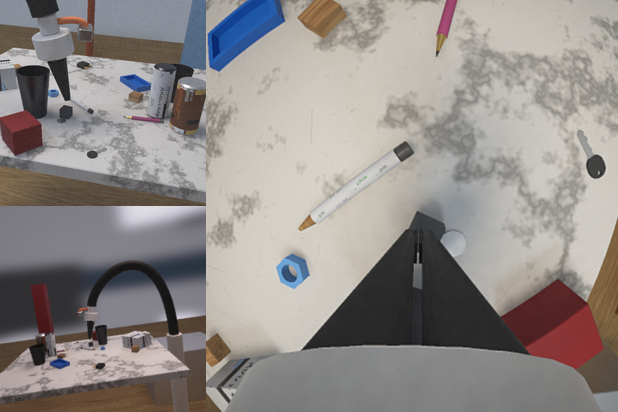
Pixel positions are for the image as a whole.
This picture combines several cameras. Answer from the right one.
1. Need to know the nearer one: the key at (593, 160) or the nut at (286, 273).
The key.
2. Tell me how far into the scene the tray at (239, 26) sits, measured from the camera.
19.1 centimetres.
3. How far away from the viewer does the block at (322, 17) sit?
16.8 centimetres.
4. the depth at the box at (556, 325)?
14.6 centimetres.
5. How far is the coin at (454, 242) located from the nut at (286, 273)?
15.2 centimetres.
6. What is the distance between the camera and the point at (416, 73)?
18.8 centimetres.
